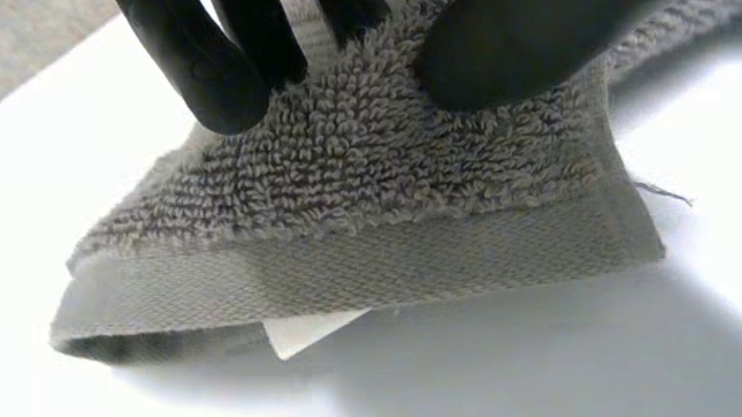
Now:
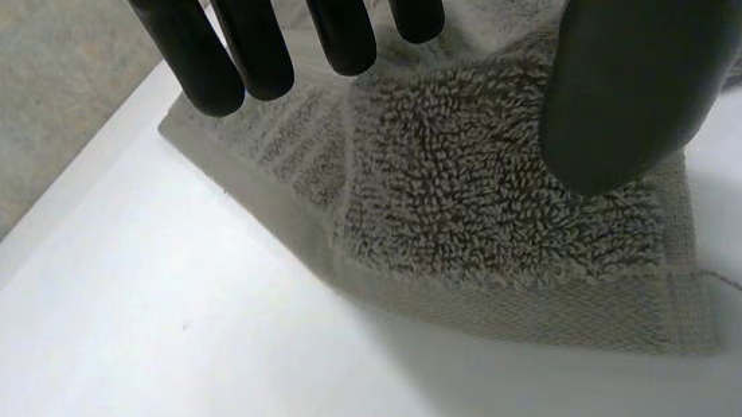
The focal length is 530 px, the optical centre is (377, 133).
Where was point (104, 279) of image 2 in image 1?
[12, 213]
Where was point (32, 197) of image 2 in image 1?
out of view
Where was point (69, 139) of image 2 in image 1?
[37, 52]
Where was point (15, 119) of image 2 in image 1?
out of view
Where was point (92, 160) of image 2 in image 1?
[51, 81]
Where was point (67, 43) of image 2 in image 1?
out of view
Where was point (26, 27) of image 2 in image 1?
out of view
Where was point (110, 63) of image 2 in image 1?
out of view
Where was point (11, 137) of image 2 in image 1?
out of view
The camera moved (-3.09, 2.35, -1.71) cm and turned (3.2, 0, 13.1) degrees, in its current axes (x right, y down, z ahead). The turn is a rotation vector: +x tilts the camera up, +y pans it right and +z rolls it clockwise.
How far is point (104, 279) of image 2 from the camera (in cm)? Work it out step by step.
Match in image 1: (12, 213)
Lens distortion: small
Without the rotation = (12, 213) rotated by (-3.2, 0, -13.1) degrees = (38, 326)
Parallax in x = 38 - 104 = -66 px
Pixels from centre = 38 - 377 = -339 px
Depth = (focal length * move right - pixels from centre * move ahead) / parallax = (530 * (-3.09) - (-339) * (-1.71)) / (-66) = (-1637.7 - 579.69) / (-66) = -2217.39 / (-66) = 33.6 cm
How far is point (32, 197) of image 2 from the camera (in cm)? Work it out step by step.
Match in image 1: out of view, so can't triangulate
Depth ≈ 58.3 cm
